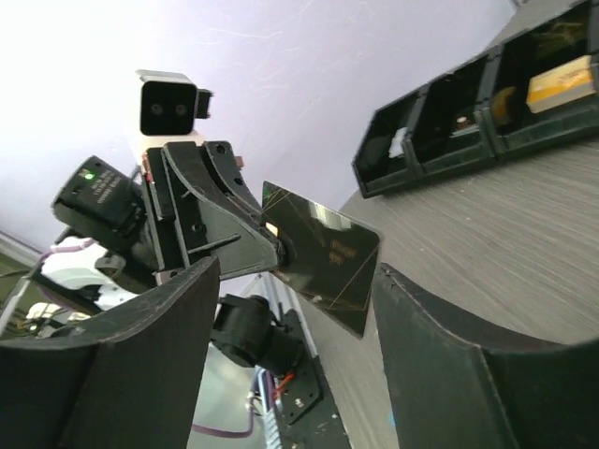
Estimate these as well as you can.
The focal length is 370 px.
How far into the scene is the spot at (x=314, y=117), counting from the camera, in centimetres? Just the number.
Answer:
72.7
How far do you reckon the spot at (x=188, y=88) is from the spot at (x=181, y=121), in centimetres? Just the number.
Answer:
2.5
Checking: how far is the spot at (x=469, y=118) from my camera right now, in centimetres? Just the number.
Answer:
58.2
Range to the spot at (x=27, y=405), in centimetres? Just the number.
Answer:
5.0
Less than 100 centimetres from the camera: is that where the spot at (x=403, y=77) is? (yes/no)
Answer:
Yes.
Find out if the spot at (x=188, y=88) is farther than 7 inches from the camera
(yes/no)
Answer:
Yes.
